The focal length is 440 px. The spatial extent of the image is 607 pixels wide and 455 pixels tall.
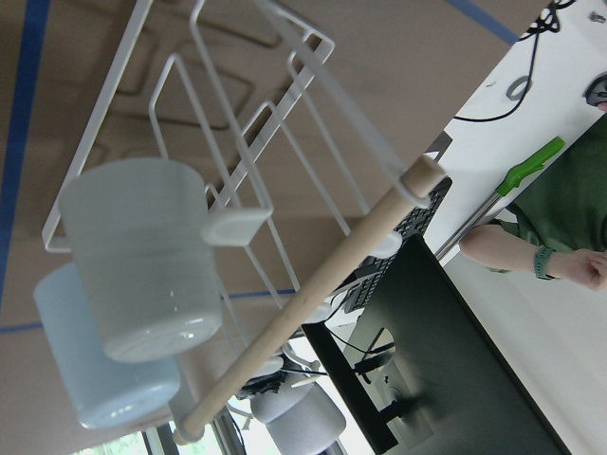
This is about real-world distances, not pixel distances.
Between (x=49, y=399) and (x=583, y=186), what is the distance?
3.694ft

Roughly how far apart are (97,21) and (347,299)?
89.8cm

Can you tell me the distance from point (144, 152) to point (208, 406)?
18.2cm

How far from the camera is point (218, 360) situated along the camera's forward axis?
697 mm

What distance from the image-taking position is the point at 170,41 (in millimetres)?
265

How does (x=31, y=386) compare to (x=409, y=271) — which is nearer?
(x=31, y=386)

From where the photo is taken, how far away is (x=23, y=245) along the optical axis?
33.3 centimetres

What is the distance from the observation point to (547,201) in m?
1.08

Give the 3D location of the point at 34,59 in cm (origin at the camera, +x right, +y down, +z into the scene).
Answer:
(-14.7, -9.1, 23.7)

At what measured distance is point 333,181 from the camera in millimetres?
468

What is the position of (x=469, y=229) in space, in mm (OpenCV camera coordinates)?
(412, 10, 1093)

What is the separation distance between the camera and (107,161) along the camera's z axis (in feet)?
1.02

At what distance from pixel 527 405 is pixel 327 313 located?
32.7 centimetres

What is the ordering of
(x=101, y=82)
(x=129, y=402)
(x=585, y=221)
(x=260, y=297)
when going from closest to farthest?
1. (x=129, y=402)
2. (x=101, y=82)
3. (x=260, y=297)
4. (x=585, y=221)

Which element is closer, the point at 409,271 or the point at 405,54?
the point at 405,54

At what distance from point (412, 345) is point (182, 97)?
50.4 cm

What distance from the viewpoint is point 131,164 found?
20.4 cm

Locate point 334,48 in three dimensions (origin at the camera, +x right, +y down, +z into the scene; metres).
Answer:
(0.022, -0.134, 0.331)

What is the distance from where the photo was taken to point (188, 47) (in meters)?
0.27

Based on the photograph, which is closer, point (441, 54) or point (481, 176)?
point (441, 54)

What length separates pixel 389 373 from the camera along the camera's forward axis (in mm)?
737

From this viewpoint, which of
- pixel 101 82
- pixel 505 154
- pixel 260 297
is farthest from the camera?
pixel 505 154

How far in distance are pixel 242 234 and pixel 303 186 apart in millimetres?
276
